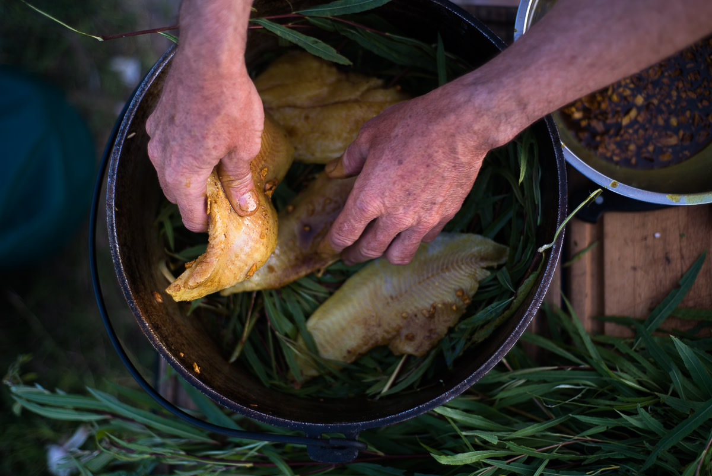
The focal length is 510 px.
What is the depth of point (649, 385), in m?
0.392
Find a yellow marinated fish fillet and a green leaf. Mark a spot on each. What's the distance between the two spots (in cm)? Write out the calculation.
Yellow marinated fish fillet: at (403, 300), depth ≈ 40.7 cm
Green leaf: at (149, 418), depth ≈ 42.5 cm
Offset across the image ≈ 23.4 cm
Depth offset = 42.5 − 40.7 = 1.8 cm
Distance = √(offset across the image² + depth offset²) = √(23.4² + 1.8²) = 23.5 cm
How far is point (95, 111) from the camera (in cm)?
59.8
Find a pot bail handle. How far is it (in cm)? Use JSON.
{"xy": [311, 439], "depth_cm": 33.8}
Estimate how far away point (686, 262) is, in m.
0.431
